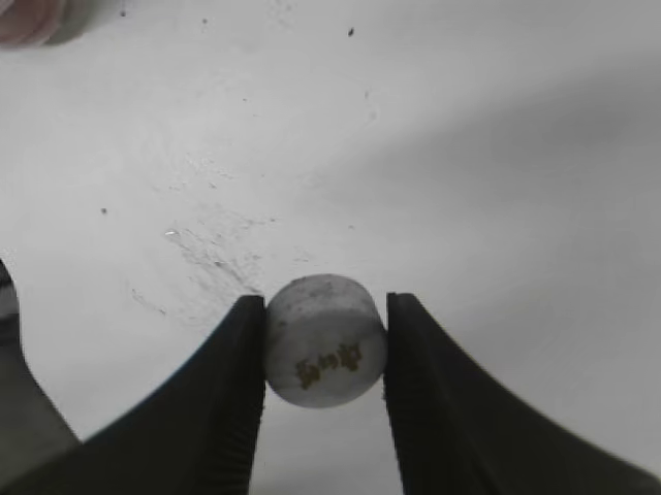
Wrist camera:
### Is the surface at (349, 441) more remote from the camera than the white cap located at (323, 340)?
yes

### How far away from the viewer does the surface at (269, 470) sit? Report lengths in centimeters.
30.1 cm

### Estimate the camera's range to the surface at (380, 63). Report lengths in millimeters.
233 mm

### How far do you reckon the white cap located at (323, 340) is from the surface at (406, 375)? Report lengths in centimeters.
2.1 cm

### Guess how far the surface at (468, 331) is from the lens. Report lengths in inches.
10.4 in

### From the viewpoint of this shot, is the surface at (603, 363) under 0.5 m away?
yes

